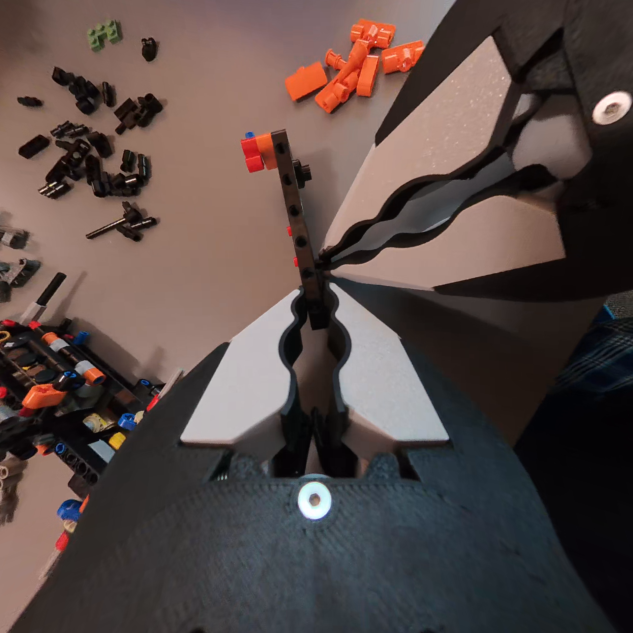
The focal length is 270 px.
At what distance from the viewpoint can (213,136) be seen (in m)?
0.178

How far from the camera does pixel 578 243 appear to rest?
7.4cm

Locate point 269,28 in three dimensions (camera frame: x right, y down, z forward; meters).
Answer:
(-0.032, -0.194, 0.179)

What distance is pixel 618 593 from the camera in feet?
0.347

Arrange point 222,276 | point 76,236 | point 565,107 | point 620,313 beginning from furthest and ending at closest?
point 620,313
point 76,236
point 222,276
point 565,107

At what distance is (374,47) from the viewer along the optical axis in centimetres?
16.6

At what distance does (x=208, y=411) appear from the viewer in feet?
0.230

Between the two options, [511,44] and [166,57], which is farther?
[166,57]

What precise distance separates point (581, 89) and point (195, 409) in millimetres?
121

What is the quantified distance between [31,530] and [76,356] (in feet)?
0.386

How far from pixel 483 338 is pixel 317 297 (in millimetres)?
90

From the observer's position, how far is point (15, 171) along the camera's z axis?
0.661 feet

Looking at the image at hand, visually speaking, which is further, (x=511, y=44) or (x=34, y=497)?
(x=34, y=497)

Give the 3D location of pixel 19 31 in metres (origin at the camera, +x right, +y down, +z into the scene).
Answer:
(-0.241, -0.231, 0.215)

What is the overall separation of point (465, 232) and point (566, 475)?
14.4cm

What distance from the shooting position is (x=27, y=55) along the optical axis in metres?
0.211

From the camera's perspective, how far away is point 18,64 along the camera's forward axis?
0.212m
